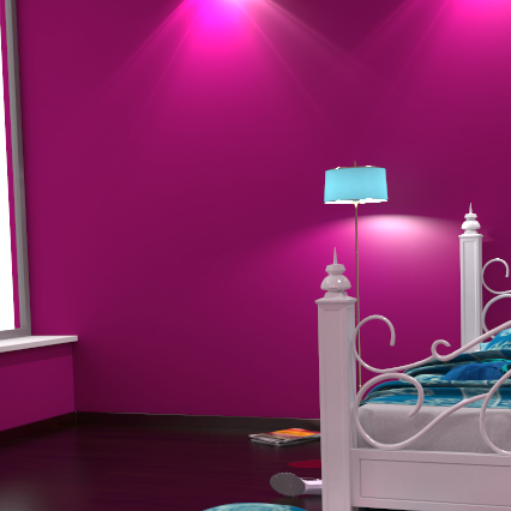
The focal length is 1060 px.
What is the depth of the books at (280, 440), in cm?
534.6
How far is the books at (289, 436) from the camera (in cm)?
534.0
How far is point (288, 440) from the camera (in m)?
5.34
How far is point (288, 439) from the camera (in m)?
5.35
